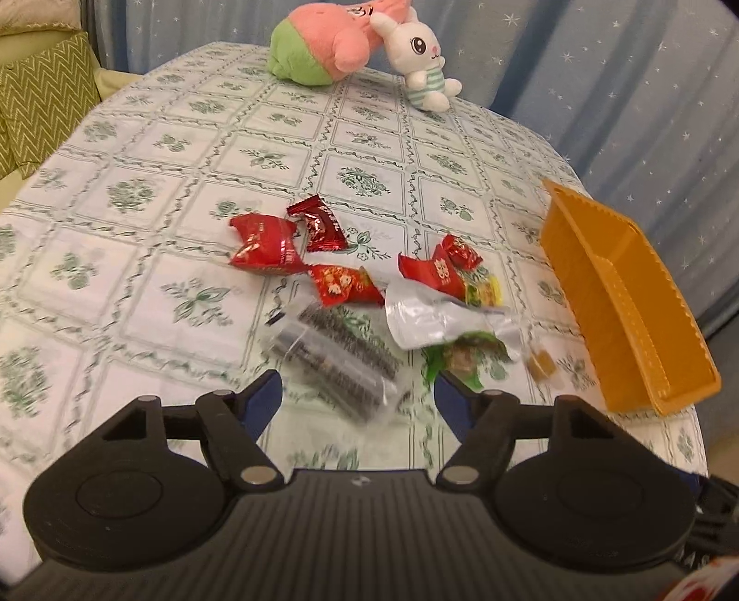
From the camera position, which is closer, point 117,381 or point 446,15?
point 117,381

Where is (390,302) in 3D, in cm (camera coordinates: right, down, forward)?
(1.9, 0.6, 21.5)

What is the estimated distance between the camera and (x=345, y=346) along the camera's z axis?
18.9 centimetres

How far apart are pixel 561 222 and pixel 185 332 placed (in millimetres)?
349

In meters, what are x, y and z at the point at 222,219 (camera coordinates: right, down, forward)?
(-0.106, -0.057, 0.248)

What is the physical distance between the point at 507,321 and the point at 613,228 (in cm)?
28.7

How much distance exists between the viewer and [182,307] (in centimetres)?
19.6

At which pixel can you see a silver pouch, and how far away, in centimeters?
(429, 318), 21.5 centimeters

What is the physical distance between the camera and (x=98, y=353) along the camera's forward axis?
15.9cm

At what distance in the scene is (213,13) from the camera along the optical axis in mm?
659

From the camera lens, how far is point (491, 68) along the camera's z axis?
0.588 meters

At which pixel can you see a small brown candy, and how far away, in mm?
(540,363), 235 mm

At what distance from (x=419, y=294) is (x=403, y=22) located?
475mm

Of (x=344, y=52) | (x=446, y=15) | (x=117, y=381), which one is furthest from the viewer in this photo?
(x=446, y=15)

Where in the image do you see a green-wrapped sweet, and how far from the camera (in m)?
(462,358), 0.213 m

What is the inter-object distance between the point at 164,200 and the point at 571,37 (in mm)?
869

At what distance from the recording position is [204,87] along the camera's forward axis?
38.1cm

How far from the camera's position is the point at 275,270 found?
8.37 inches

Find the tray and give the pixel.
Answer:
(623,301)

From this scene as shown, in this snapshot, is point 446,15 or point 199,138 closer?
point 199,138

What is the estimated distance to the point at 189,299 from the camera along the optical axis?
0.200m
